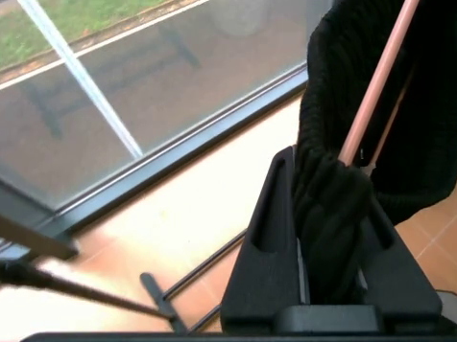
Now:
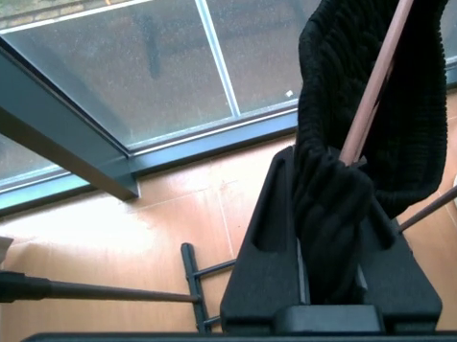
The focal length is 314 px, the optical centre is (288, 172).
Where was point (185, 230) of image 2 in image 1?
[138, 263]
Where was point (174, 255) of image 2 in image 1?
[134, 288]
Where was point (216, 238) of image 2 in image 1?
[172, 256]
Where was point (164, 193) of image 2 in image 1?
[105, 236]
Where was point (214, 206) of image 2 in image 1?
[160, 230]
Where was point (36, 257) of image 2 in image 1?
out of view
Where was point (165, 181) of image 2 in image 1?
[102, 226]
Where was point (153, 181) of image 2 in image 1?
[89, 231]
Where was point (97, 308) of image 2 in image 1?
out of view
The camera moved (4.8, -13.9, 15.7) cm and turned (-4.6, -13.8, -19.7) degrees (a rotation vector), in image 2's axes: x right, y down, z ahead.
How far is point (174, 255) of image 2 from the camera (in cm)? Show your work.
Match in image 1: (134, 288)
Lens distortion: small
Corrected for the turn = (134, 288) rotated by (4.6, 13.8, 19.7) degrees = (198, 212)
Shift in y = 212 - 255 = -43 px
Pixels from centre = 212 - 172 = 40 px
Depth = (focal length * move down - pixels from centre * move ahead) / shift = (314 * (-13.9) - 40 * 15.7) / (-43) = (-4364.6 - 628) / (-43) = -4992.6 / (-43) = 116.1 cm
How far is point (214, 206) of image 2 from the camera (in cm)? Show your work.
Match in image 1: (160, 230)
Lens distortion: small
Corrected for the turn = (160, 230) rotated by (4.6, 13.8, 19.7) degrees = (234, 171)
Shift in y = 171 - 206 = -35 px
Pixels from centre = 171 - 172 = -1 px
Depth = (focal length * move down - pixels from centre * move ahead) / shift = (314 * (-13.9) - (-1) * 15.7) / (-35) = (-4364.6 - (-15.7)) / (-35) = -4348.9 / (-35) = 124.3 cm
